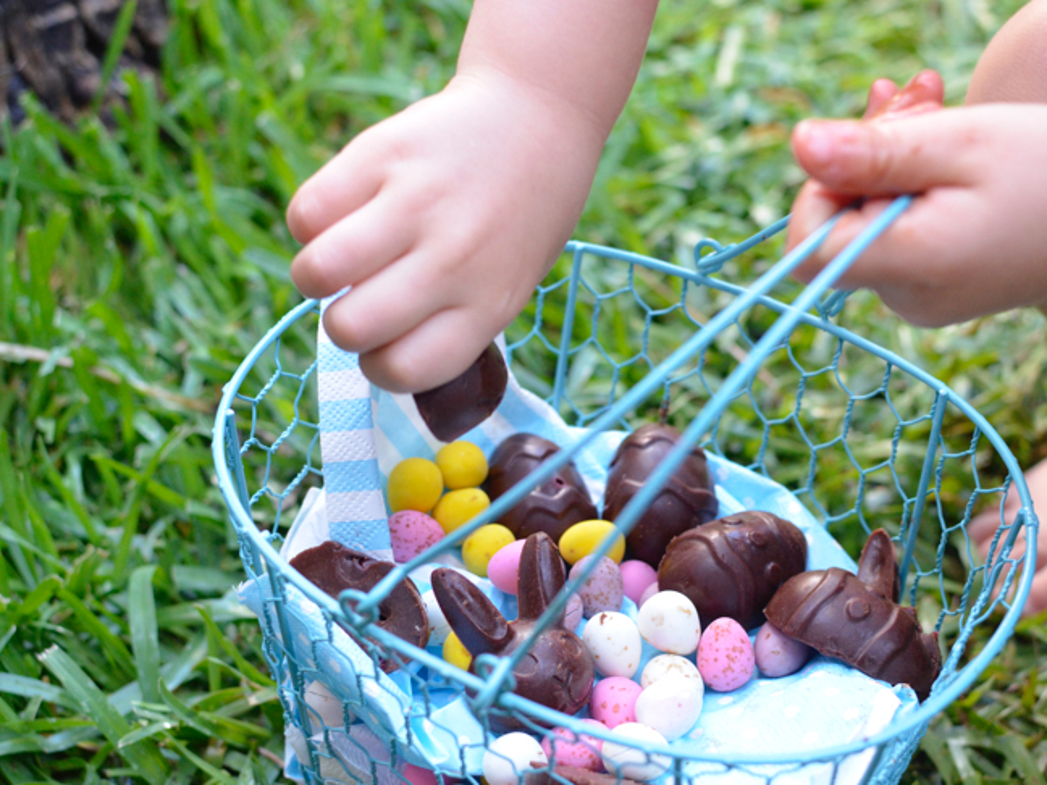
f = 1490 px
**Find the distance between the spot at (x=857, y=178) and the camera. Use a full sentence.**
The spot at (x=857, y=178) is at a depth of 41.1cm.

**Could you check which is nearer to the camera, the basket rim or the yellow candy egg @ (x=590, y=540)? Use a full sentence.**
Looking at the basket rim and the yellow candy egg @ (x=590, y=540), the camera sits closer to the basket rim.

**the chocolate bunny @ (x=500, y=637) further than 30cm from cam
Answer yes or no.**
Yes

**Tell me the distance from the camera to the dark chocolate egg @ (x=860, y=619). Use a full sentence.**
The distance from the camera to the dark chocolate egg @ (x=860, y=619) is 50.2cm.

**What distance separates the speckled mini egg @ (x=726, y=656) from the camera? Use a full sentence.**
The z-distance from the camera to the speckled mini egg @ (x=726, y=656) is 50.9cm.

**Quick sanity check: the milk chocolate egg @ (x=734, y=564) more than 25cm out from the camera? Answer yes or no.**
Yes

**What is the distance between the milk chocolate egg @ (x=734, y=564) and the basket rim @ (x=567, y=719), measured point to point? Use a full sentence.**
The milk chocolate egg @ (x=734, y=564) and the basket rim @ (x=567, y=719) are 13.9cm apart.

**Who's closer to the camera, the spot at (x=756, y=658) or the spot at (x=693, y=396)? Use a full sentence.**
Of the spot at (x=756, y=658) and the spot at (x=693, y=396), the camera is closer to the spot at (x=756, y=658).

